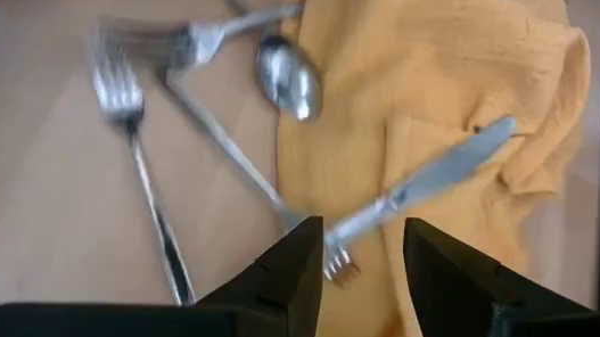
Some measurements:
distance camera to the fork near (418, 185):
228 millimetres
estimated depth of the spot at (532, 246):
286 millimetres
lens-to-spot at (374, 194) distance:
229 millimetres
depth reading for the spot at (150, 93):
221 millimetres
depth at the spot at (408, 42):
232 millimetres
